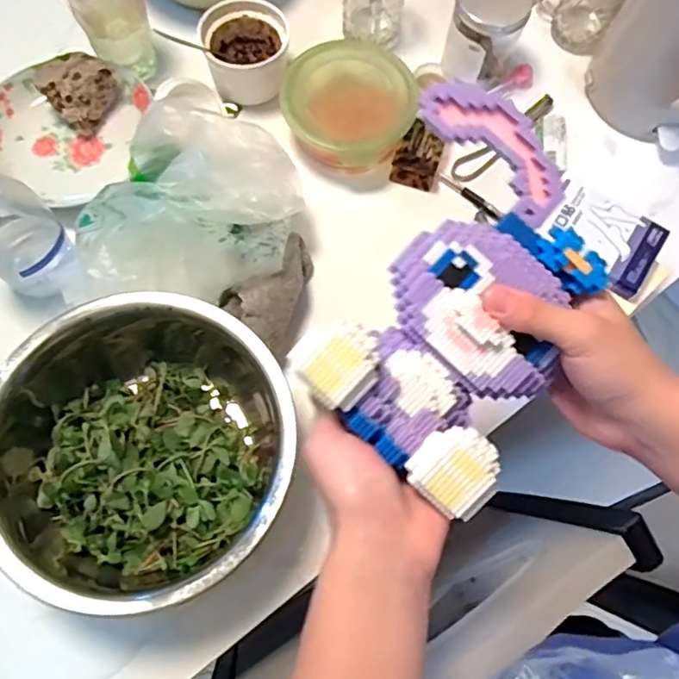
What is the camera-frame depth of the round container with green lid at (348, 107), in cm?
68.1
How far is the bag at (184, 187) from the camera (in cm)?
58.4
